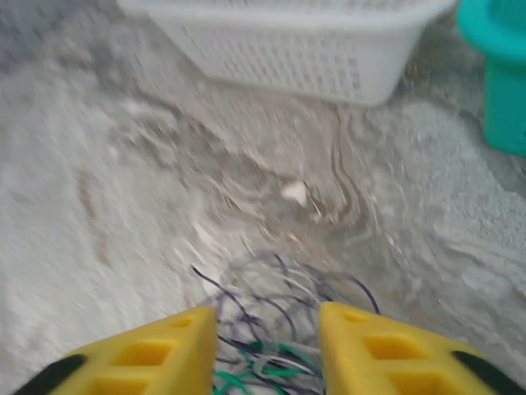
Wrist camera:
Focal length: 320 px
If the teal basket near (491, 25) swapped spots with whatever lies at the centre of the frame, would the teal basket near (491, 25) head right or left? Left.
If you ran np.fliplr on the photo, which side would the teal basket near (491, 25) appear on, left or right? Left.
